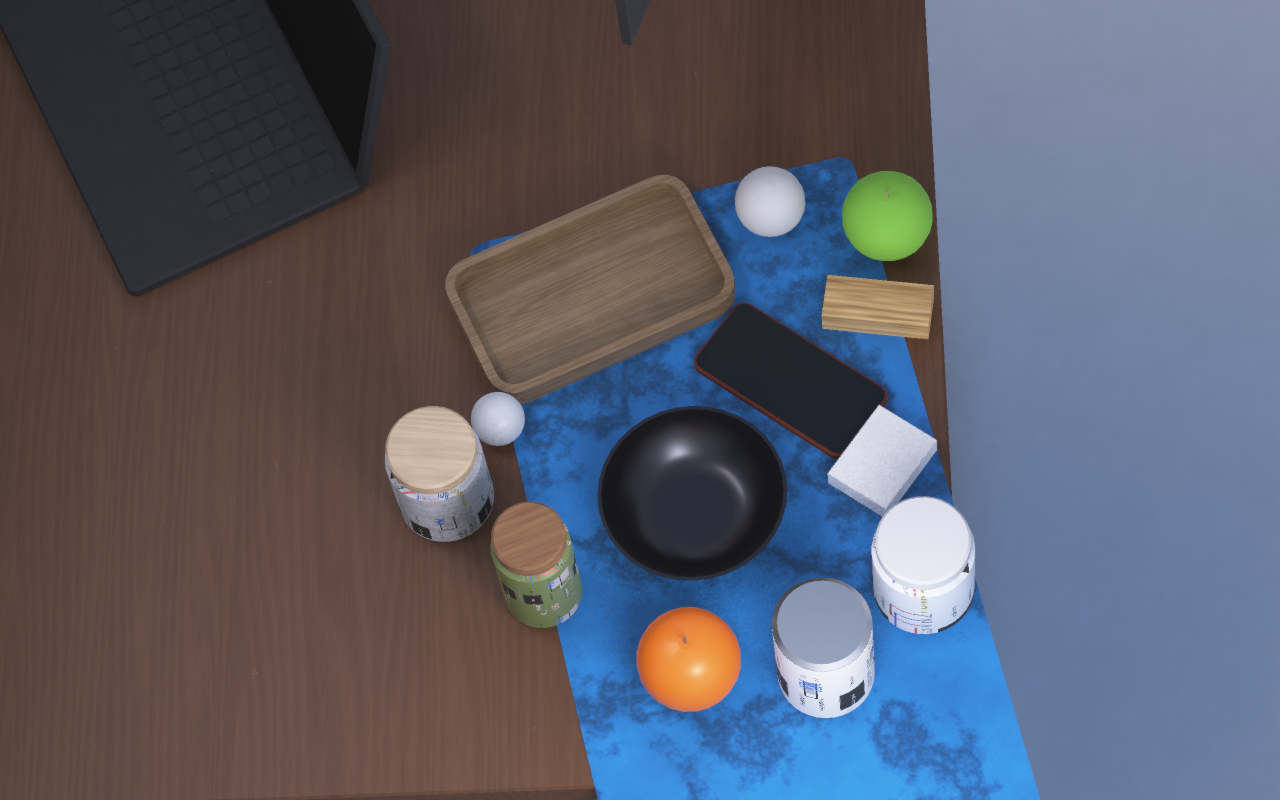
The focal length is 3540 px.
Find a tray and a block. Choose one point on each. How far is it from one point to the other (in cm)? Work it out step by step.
Tray: pixel (590, 288), depth: about 285.3 cm
Block: pixel (877, 307), depth: about 280.4 cm
Gap across the image: about 22.9 cm
Depth gap = 285.3 - 280.4 = 4.9 cm
Total distance = sqrt(gap across the image^2 + depth gap^2) = sqrt(22.9^2 + 4.9^2) = 23.4 cm
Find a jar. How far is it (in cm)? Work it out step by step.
Location: (536, 564)
Opposite edges: (497, 574), (574, 555)
Span in pixels = sqrt((574 - 497)^2 + (574 - 555)^2) = 79 px
True span: about 5.9 cm
Distance from the camera = focal length * true span / span in pixels = 3540 * 5.9 / 79 = 264.4 cm
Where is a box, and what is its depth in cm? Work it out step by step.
Location: (882, 461)
Opposite edges: (855, 498), (909, 424)
Span in pixels = sqrt((909 - 855)^2 + (498 - 424)^2) = 92 px
True span: about 7.4 cm
Distance from the camera = focal length * true span / span in pixels = 3540 * 7.4 / 92 = 284.7 cm
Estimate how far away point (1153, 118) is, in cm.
371.9
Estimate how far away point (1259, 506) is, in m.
3.53
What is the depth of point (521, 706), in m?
2.71
